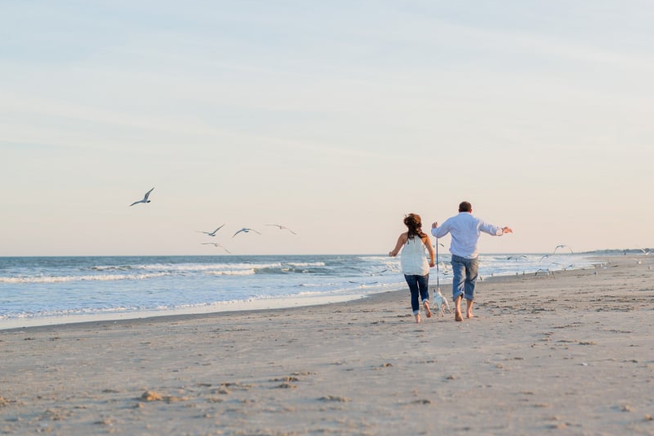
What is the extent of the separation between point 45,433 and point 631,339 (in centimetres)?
642

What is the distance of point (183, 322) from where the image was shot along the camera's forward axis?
13.9m

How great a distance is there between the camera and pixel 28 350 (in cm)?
971

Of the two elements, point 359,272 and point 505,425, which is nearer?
point 505,425

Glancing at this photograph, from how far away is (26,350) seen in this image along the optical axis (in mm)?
9837

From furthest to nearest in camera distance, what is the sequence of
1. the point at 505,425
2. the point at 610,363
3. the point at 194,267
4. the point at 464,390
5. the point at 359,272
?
1. the point at 194,267
2. the point at 359,272
3. the point at 610,363
4. the point at 464,390
5. the point at 505,425

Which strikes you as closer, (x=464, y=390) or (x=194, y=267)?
(x=464, y=390)

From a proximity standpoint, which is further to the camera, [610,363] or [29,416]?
[610,363]

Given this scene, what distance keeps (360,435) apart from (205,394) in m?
1.80

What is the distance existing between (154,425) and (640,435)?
3.02 metres

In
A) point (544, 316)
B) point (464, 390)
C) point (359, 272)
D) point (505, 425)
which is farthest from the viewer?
point (359, 272)

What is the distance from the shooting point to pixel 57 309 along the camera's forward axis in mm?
18223

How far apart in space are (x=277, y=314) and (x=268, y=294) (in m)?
8.99

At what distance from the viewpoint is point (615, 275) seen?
103 ft

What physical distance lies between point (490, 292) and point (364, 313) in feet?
25.3

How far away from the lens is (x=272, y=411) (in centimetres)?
520

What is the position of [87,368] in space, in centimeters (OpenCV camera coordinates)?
(-250, 157, 775)

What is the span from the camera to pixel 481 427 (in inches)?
181

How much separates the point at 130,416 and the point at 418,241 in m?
6.58

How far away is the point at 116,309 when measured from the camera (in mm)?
18479

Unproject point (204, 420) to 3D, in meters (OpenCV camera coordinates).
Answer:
(-0.82, 1.36, 4.97)

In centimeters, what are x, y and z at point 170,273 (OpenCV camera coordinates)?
(-952, 339, 4520)

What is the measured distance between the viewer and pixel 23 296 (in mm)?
23162
